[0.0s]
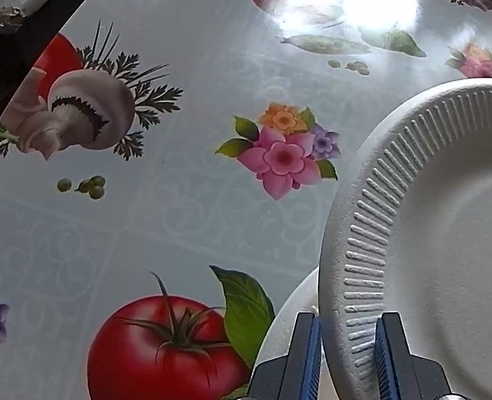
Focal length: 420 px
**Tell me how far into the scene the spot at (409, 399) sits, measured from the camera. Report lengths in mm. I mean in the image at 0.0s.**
74

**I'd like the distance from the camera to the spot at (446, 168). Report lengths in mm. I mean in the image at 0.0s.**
143

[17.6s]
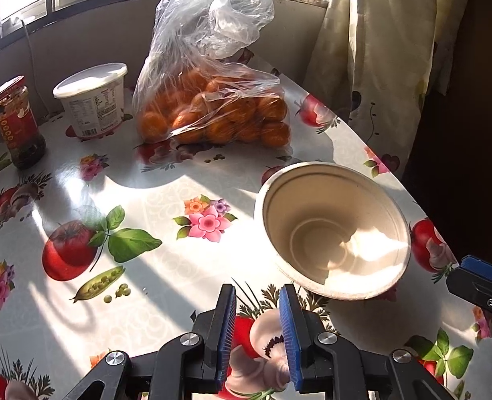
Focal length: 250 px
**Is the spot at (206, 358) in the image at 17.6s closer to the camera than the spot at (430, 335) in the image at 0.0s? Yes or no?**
yes

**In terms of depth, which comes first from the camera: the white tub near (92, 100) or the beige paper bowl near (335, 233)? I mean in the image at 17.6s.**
beige paper bowl

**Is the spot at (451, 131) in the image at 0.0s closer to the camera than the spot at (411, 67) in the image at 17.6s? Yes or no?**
yes

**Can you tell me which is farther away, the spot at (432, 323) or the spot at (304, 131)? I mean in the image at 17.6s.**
spot at (304, 131)

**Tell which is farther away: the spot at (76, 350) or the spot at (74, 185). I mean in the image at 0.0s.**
spot at (74, 185)

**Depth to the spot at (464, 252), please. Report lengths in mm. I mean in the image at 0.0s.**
136

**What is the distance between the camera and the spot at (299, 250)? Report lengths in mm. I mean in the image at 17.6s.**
211

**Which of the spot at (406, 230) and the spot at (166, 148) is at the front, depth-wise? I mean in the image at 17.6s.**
spot at (406, 230)

